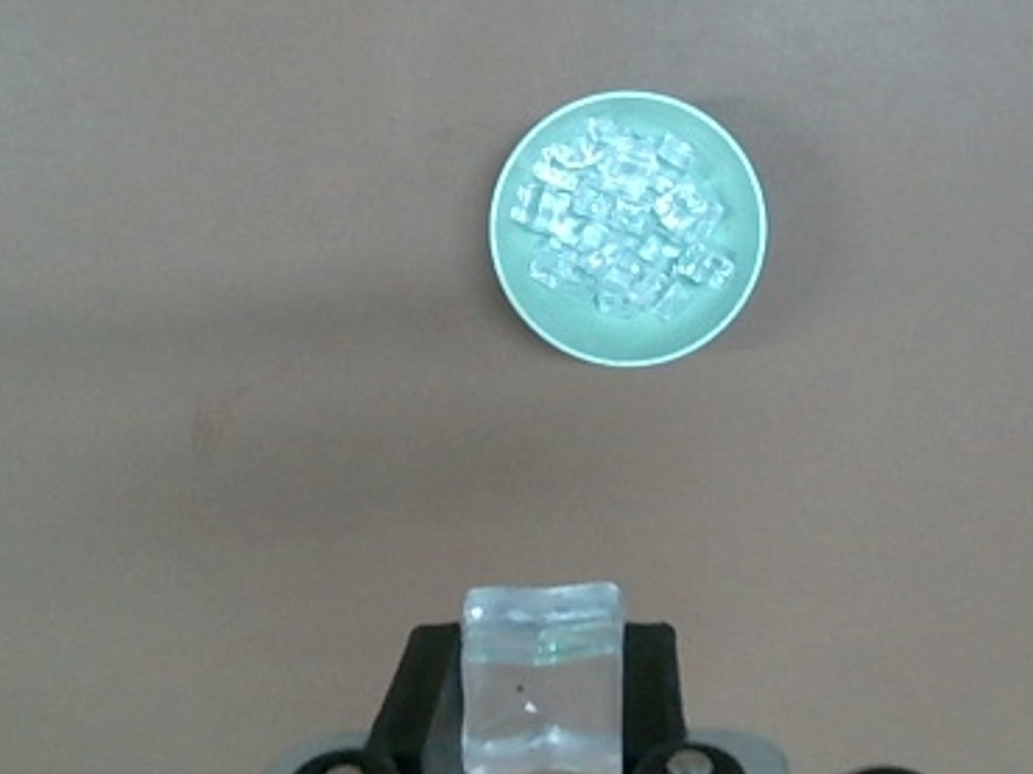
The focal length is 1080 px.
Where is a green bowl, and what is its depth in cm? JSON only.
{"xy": [621, 342], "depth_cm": 55.3}
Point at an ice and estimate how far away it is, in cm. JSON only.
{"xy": [540, 646], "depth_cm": 14.4}
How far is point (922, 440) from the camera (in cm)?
59.2
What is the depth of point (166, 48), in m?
0.570
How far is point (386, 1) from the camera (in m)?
0.564
